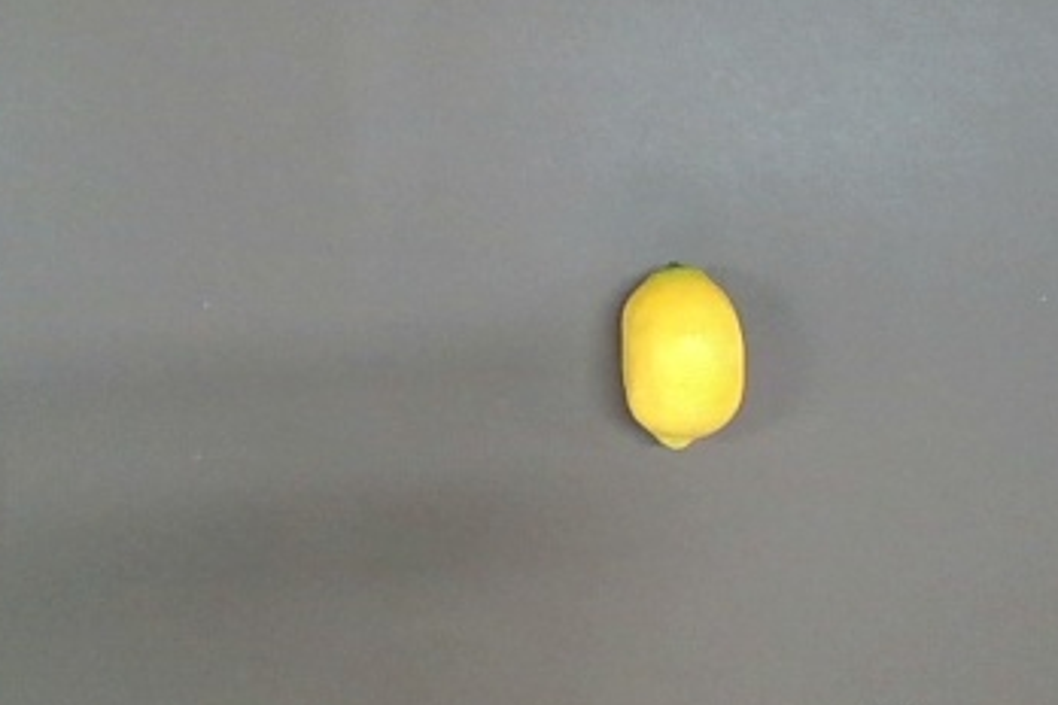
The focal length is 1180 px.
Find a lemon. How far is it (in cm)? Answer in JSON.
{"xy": [685, 357], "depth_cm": 55.6}
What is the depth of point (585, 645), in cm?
64.1
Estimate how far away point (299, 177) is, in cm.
61.5
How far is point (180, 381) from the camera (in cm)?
62.7
